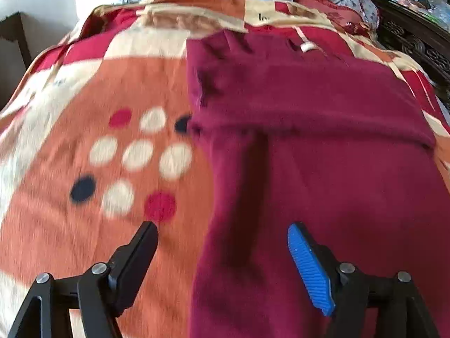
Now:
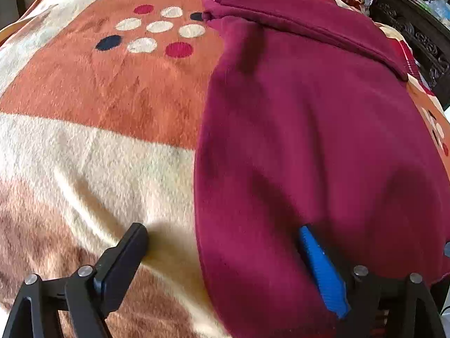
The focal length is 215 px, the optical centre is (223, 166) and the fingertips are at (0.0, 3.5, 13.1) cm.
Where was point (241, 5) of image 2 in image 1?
[234, 109]
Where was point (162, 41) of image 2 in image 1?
[140, 187]
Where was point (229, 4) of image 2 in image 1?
[219, 110]
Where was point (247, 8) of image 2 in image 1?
[241, 115]
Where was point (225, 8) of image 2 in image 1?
[213, 119]
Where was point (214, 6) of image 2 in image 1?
[200, 114]
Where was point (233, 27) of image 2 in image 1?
[224, 157]
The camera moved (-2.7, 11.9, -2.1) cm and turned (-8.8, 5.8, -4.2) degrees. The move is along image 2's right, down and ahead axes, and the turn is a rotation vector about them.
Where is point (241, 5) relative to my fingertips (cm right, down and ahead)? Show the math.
Match in image 1: (234, 109)
Lens distortion: too large to triangulate
Estimated depth: about 21.8 cm
Right of the camera: about 2.4 cm
Down from the camera: about -20.7 cm
Offset = (right, down, depth) - fingertips = (2.4, -20.7, 21.8) - (0.0, 3.5, 13.1) = (2.4, -24.2, 8.7) cm
Between the fingers? no
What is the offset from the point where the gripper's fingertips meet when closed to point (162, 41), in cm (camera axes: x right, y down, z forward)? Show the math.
Match in image 1: (140, 187)
Lens distortion: too large to triangulate
Estimated depth: about 19.5 cm
Right of the camera: about -6.5 cm
Down from the camera: about -13.4 cm
Offset = (right, down, depth) - fingertips = (-6.5, -13.4, 19.5) - (0.0, 3.5, 13.1) = (-6.5, -16.9, 6.4) cm
Between the fingers? no
